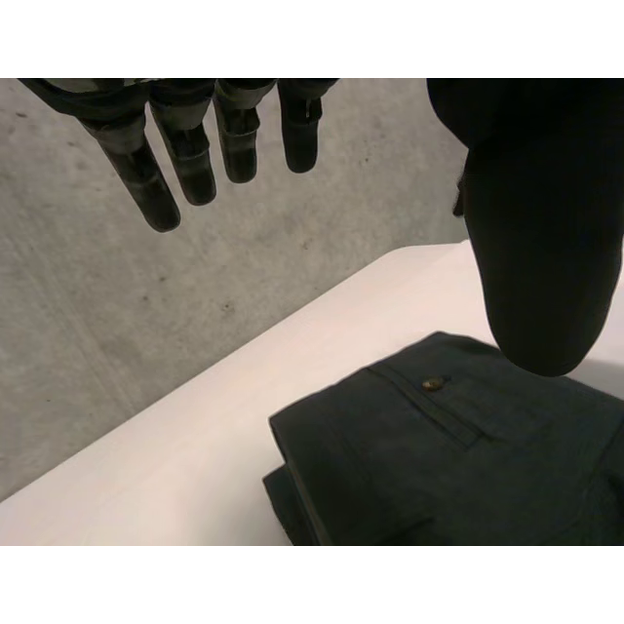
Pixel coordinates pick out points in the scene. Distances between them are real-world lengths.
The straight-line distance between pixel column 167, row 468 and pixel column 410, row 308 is 15 inches.
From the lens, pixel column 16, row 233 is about 19 inches away.
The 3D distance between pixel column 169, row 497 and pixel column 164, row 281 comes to 13 inches.
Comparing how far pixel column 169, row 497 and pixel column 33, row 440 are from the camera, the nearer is pixel column 169, row 497.
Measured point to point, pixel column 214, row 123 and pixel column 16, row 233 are 13 inches apart.
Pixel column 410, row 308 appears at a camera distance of 22 inches.
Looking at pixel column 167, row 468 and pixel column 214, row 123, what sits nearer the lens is pixel column 167, row 468.
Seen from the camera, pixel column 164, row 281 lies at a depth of 24 inches.
